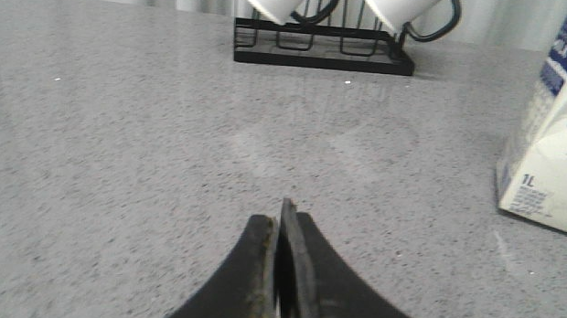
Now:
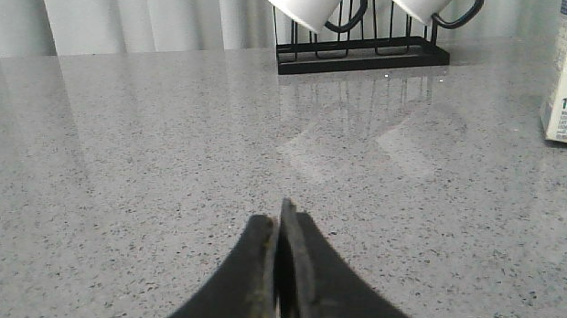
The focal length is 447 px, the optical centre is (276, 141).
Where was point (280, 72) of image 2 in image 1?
[235, 58]
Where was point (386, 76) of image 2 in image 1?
[347, 82]
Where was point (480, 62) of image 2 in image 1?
[443, 77]
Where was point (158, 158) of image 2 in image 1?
[79, 177]
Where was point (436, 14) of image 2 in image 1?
[409, 23]
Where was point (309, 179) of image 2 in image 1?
hidden
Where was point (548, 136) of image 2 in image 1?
[502, 205]
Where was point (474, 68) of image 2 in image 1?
[436, 86]
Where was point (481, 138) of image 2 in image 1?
[434, 193]
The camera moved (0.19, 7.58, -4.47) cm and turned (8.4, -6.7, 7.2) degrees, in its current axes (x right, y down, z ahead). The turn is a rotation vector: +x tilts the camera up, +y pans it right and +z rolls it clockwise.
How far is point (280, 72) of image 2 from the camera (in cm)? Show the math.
Match in image 1: (235, 58)
Lens distortion: small
With the camera's turn undone = (235, 58) rotated by (-8.4, 6.7, -7.2) degrees = (282, 127)
Shift in y = 127 − 72 = 55 px
Pixels from centre = 127 − 141 = -14 px
Depth = (focal length × move down − pixels from centre × move ahead) ÷ shift = (447 × 7.58 − (-14) × (-4.47)) ÷ 55 = (3388.26 − 62.58) ÷ 55 = 3325.68 ÷ 55 = 60.5 cm
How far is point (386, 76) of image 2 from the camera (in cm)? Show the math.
Match in image 1: (347, 82)
Lens distortion: small
With the camera's turn undone = (347, 82) rotated by (-8.4, 6.7, -7.2) degrees = (397, 135)
Shift in y = 135 − 76 = 59 px
Pixels from centre = 135 − 141 = -6 px
Depth = (focal length × move down − pixels from centre × move ahead) ÷ shift = (447 × 7.58 − (-6) × (-4.47)) ÷ 59 = (3388.26 − 26.82) ÷ 59 = 3361.44 ÷ 59 = 57.0 cm
